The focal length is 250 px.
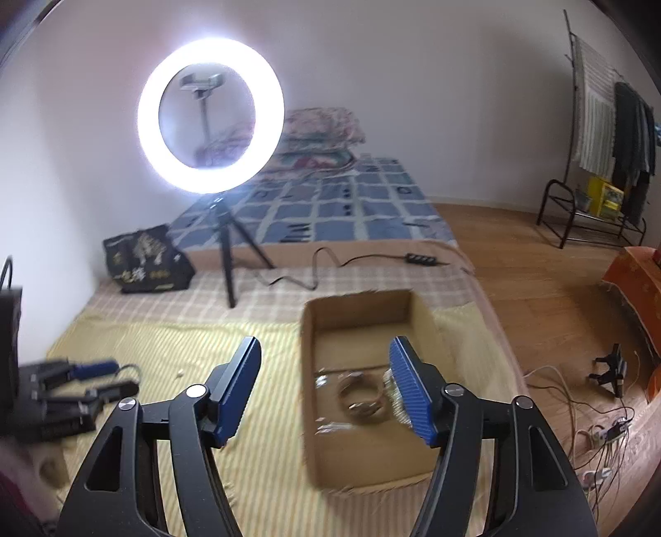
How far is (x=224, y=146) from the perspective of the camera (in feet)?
1.10

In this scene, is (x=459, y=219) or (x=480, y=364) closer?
(x=480, y=364)

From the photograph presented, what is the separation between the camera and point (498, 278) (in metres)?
0.95

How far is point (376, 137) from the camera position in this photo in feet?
4.49

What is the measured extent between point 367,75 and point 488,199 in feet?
3.88

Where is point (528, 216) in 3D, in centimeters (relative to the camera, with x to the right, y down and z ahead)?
(153.4, -44.1, 142.9)

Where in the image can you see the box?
(308, 372)

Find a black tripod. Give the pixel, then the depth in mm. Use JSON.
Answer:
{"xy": [225, 264], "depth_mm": 450}

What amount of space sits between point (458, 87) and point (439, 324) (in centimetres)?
153.0

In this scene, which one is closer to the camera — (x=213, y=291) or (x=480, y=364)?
(x=480, y=364)

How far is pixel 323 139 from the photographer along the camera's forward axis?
0.98 metres

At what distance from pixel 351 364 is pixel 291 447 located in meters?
0.14

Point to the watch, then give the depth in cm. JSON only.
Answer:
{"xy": [362, 399], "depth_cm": 29.3}

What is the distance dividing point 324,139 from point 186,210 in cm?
68.7

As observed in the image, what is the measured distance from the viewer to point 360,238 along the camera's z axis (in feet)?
2.13

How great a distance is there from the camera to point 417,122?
1274 mm

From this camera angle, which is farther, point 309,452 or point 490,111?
point 490,111

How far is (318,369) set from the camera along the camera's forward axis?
0.34m

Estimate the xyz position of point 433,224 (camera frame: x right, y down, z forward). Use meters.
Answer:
(0.318, -0.146, 0.690)

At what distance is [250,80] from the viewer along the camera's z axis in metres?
0.26
